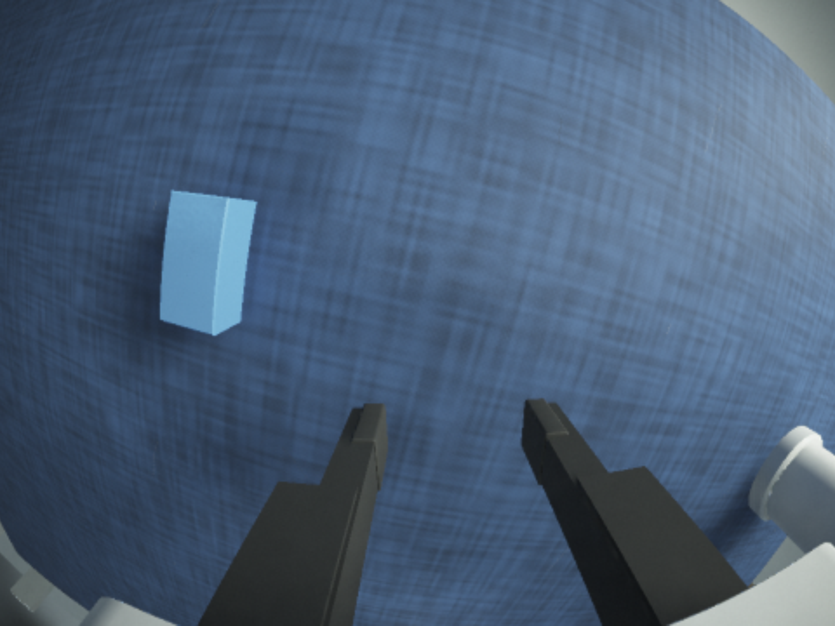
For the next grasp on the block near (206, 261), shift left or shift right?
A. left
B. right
A
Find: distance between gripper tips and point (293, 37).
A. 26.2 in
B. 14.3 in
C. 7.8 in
C
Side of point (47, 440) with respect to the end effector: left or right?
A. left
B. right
A
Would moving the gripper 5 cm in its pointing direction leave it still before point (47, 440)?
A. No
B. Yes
A
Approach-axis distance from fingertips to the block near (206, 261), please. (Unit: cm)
0.9 cm
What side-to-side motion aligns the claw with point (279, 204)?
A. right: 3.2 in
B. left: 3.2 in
B
